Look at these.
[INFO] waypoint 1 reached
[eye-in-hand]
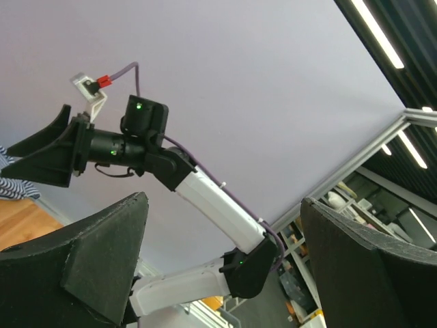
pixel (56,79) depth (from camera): 69.9 centimetres
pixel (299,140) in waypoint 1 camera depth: 79.3 centimetres
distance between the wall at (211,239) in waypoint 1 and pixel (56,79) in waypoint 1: 64.1 centimetres
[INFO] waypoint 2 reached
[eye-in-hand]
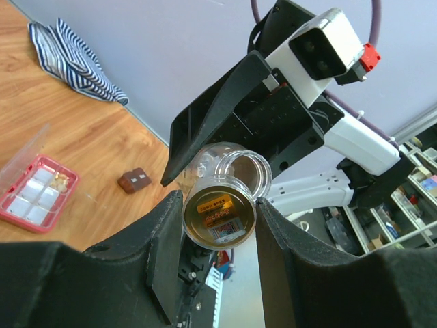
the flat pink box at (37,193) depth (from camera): 35.8 centimetres
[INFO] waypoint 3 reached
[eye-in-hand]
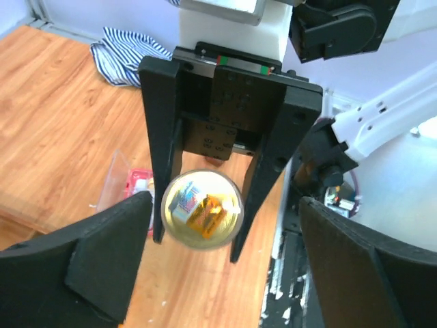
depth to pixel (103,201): 36.7 centimetres
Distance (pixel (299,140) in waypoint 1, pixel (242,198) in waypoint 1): 24.8 centimetres
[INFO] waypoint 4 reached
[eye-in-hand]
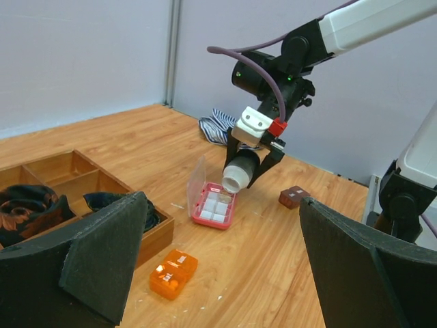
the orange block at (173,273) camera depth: 32.8 centimetres
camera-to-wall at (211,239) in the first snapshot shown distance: 86.9 centimetres
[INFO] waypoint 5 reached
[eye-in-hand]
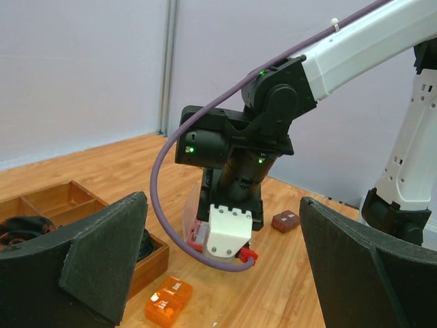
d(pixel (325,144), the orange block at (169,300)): 61.4 centimetres
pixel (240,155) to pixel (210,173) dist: 10.6 centimetres
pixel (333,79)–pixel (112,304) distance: 28.8 centimetres
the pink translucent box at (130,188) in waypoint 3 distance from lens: 44.6 centimetres
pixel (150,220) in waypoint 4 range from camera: 36.2 centimetres
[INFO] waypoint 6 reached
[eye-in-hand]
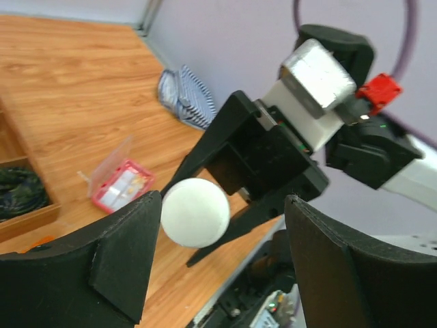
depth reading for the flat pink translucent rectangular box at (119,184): 47.3 centimetres
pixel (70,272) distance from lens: 6.4 centimetres
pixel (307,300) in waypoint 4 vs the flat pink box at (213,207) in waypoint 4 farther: the flat pink box at (213,207) in waypoint 4
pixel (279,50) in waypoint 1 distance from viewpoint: 71.3 centimetres
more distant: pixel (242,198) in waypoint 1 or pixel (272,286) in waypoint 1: pixel (272,286) in waypoint 1
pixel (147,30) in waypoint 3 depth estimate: 68.7 centimetres
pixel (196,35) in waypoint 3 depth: 14.4 centimetres
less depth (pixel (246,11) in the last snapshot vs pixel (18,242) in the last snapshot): pixel (18,242) in the last snapshot
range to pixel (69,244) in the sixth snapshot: 7.7 centimetres
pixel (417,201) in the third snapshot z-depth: 53.5 centimetres
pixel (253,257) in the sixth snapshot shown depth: 55.1 centimetres
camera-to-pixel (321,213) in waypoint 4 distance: 11.5 centimetres
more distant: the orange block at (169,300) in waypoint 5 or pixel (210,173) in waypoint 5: pixel (210,173) in waypoint 5
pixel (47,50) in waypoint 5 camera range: 60.8 centimetres
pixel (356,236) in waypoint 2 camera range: 388.7 centimetres
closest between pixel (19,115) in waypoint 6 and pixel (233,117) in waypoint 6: pixel (233,117) in waypoint 6
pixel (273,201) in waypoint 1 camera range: 84.6 centimetres
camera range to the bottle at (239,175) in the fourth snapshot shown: 46.0 centimetres
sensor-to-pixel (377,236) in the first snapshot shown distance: 8.7 centimetres
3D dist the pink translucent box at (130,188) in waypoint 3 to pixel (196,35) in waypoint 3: 35.0 centimetres
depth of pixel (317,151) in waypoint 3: 39.5 centimetres
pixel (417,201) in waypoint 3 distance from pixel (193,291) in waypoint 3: 47.6 centimetres
